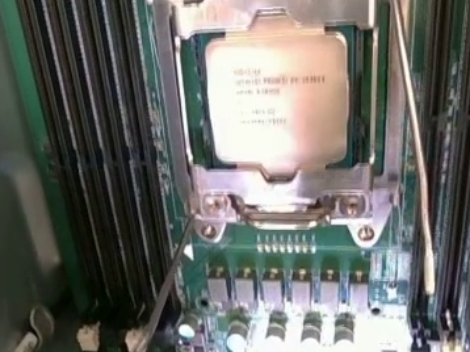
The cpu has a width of 0.044 m.
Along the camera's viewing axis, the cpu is 0.159 m out.
